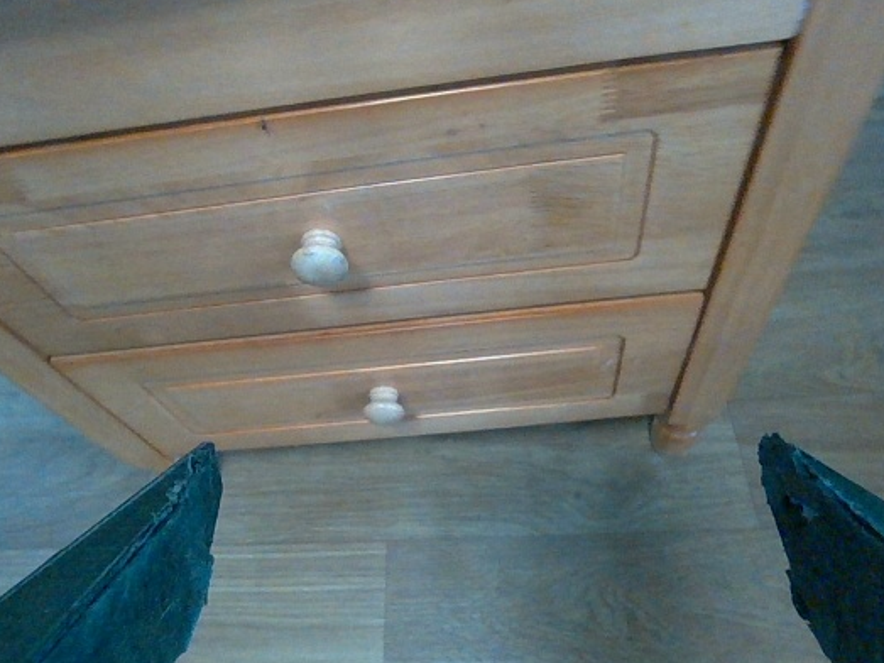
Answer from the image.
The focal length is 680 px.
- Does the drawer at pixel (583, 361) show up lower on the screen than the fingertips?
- No.
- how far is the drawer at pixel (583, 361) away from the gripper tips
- Estimated at 32.7cm.
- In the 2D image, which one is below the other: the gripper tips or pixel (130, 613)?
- Pixel (130, 613) appears below the gripper tips in the 2D image.
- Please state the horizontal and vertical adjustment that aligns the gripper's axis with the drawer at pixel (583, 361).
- You'd move 8.9cm to the right and 16.6cm down.
